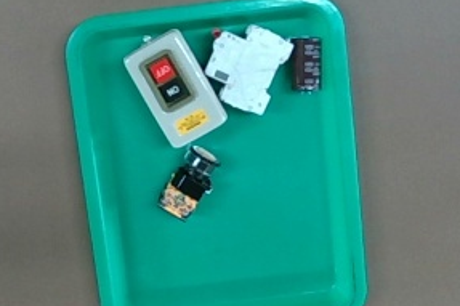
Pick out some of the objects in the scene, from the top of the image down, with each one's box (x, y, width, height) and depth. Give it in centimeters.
white circuit breaker: [205, 26, 88, 89], 58.0 cm
black cylindrical capacitor: [292, 37, 30, 54], 58.7 cm

